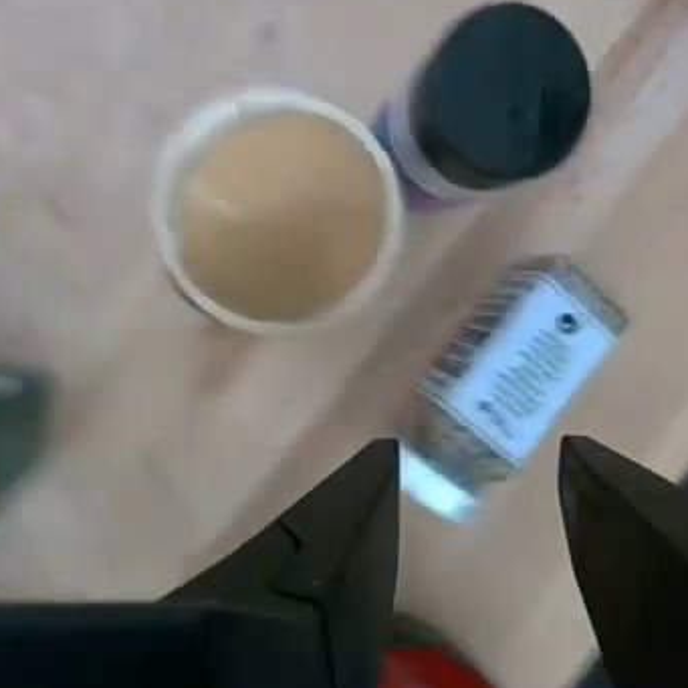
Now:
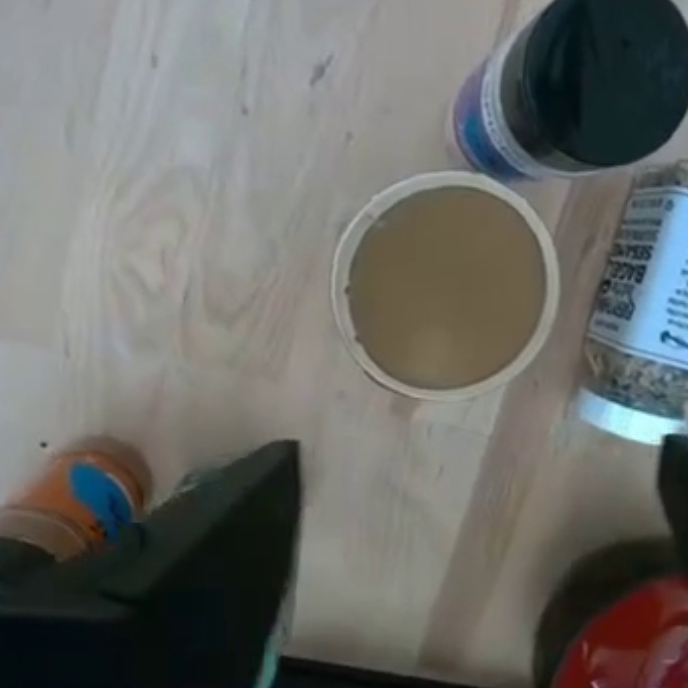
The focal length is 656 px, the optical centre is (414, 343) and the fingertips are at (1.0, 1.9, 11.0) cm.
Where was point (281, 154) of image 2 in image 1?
[203, 90]
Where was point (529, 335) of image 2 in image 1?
[338, 302]
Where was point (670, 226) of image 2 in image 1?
[524, 306]
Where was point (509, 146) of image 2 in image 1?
[407, 143]
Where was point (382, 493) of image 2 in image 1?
[146, 470]
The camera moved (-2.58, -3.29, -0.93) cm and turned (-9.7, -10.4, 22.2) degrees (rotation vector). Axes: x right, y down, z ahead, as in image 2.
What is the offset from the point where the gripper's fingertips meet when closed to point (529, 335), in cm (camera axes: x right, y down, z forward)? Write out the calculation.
In image 1: (338, 302)
Lens distortion: small
With the camera's turn undone = (338, 302) rotated by (9.7, 10.4, -22.2) degrees = (423, 201)
Shift in y = 201 − 335 = -134 px
Pixels from centre = 201 − 343 = -142 px
Depth = (focal length × move down − pixels from centre × move ahead) ÷ shift = (656 × (-3.29) − (-142) × (-0.93)) ÷ (-134) = (-2158.24 − 132.06) ÷ (-134) = -2290.3 ÷ (-134) = 17.1 cm
Right of the camera = (x − centre x) × depth ÷ focal length = (529 − 414) × 17.1 ÷ 656 = 3.0 cm
Down from the camera = (y − centre y) × depth ÷ focal length = (335 − 343) × 17.1 ÷ 656 = -0.2 cm
Offset = (right, down, depth) − fingertips = (3.0, -0.2, 17.1) − (1.0, 1.9, 11.0) = (2.0, -2.1, 6.1) cm
Between the fingers? no
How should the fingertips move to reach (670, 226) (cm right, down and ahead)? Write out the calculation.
In image 1: (524, 306)
Lens distortion: small
With the camera's turn undone = (524, 306) rotated by (9.7, 10.4, -22.2) degrees = (607, 124)
Shift in y = 124 − 226 = -102 px
Pixels from centre = 124 − 343 = -219 px
Depth = (focal length × move down − pixels from centre × move ahead) ÷ shift = (656 × (-3.29) − (-219) × (-0.93)) ÷ (-102) = (-2158.24 − 203.67) ÷ (-102) = -2361.91 ÷ (-102) = 23.2 cm
Right of the camera = (x − centre x) × depth ÷ focal length = (670 − 414) × 23.2 ÷ 656 = 9.1 cm
Down from the camera = (y − centre y) × depth ÷ focal length = (226 − 343) × 23.2 ÷ 656 = -4.1 cm
Offset = (right, down, depth) − fingertips = (9.1, -4.1, 23.2) − (1.0, 1.9, 11.0) = (8.1, -6.0, 12.2) cm
Between the fingers? no
